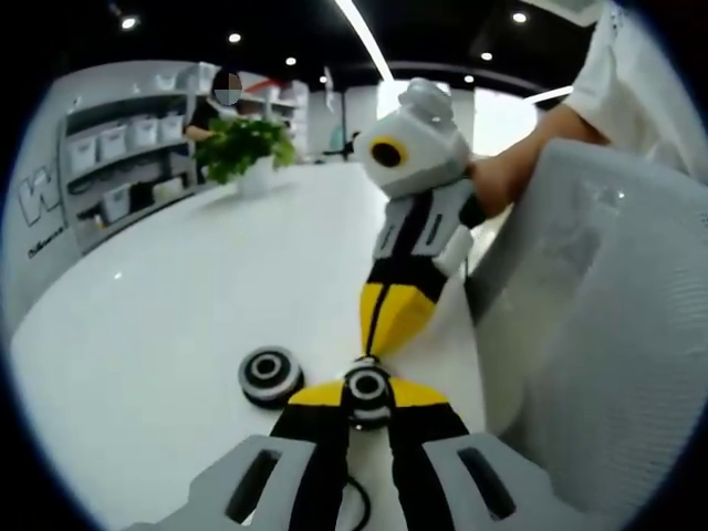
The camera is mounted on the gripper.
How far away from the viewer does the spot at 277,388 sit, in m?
0.120 metres

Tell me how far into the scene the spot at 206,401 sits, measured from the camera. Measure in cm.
12.1 centimetres

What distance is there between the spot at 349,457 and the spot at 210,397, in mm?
105 millimetres

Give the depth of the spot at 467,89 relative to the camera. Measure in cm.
343.9 centimetres

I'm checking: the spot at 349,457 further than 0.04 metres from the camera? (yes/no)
Yes

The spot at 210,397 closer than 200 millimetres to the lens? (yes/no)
Yes

